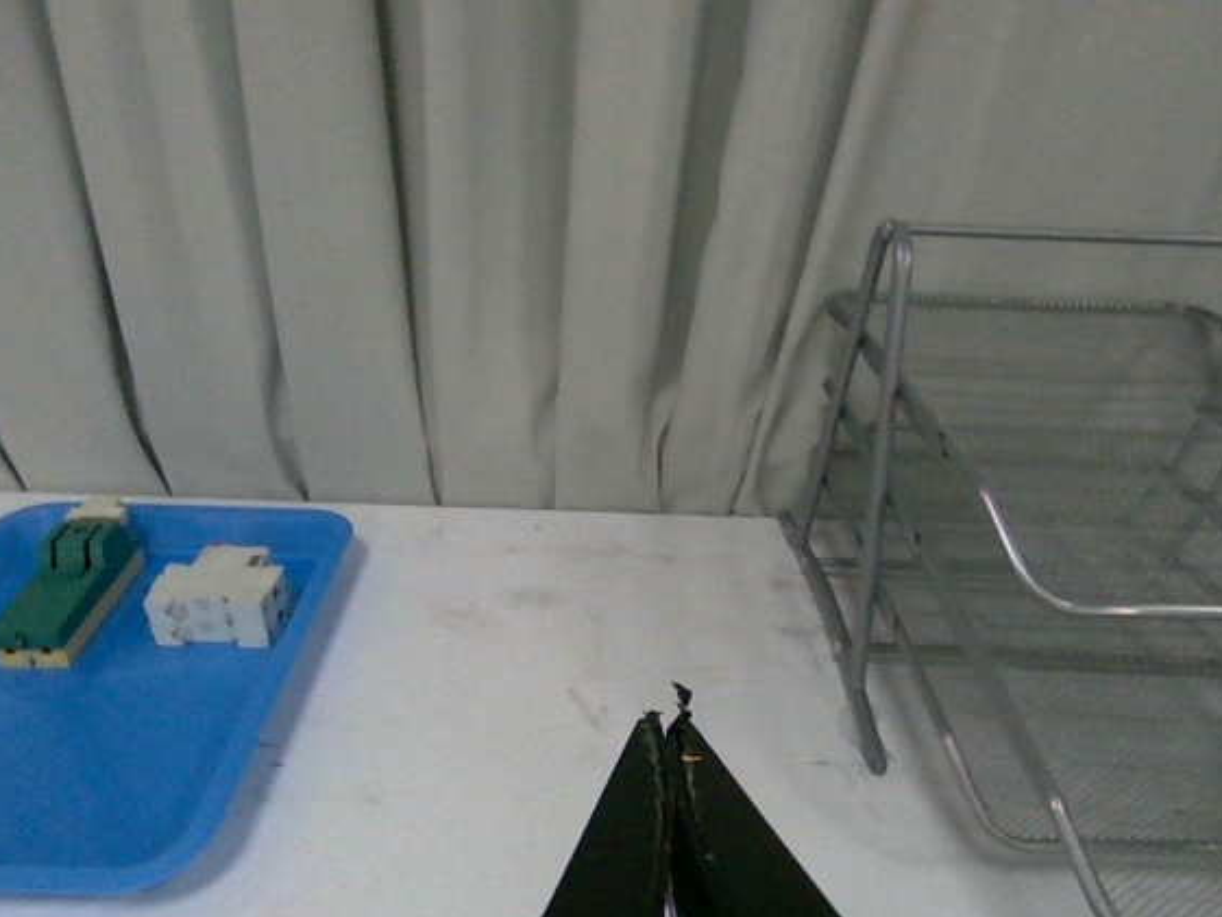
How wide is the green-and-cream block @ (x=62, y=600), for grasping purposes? 5.5 cm
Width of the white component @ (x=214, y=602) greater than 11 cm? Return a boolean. false
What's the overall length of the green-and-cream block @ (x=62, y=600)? 12.6 cm
